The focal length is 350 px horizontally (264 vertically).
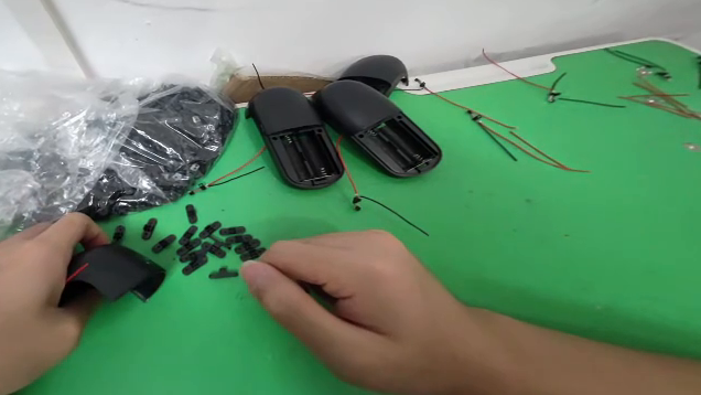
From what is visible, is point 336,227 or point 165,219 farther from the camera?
point 336,227

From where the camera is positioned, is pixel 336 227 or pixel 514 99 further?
pixel 514 99

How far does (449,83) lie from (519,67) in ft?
0.327

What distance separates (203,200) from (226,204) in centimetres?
2.0

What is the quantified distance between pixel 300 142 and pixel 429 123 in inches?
5.49

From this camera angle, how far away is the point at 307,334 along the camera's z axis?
17.4 cm

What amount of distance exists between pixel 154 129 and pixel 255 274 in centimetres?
17.8

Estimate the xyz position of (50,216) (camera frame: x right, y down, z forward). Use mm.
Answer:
(-216, 28, 219)

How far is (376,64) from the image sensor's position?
37.6 centimetres

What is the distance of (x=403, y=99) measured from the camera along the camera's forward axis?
1.295 feet

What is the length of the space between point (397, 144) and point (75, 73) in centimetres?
29.9

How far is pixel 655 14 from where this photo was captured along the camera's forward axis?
60.5cm

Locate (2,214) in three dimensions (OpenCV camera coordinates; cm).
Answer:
(-23.5, 2.6, 19.3)

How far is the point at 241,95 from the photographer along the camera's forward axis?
0.342m

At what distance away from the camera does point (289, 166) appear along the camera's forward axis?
296mm

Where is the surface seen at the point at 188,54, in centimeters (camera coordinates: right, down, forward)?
(-14.2, -17.2, 27.4)

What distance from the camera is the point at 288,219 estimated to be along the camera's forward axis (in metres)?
0.296

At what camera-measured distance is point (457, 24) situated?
16.00 inches

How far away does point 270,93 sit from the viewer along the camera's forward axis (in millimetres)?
309

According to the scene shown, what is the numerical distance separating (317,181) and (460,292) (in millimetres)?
129

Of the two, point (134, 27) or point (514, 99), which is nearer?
point (134, 27)
